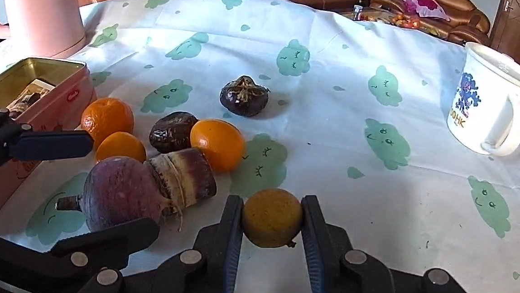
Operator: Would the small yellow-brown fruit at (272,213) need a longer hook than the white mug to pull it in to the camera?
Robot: No
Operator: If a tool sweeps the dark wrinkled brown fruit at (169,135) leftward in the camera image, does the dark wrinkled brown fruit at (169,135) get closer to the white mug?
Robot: No
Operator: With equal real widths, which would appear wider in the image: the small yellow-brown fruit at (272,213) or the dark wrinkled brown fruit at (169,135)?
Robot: The small yellow-brown fruit
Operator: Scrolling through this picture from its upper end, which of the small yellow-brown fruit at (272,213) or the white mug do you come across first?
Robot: The white mug
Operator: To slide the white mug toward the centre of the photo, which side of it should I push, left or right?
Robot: Right
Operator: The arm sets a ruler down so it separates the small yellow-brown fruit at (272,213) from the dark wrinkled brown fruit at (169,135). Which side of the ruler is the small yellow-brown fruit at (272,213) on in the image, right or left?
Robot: Right
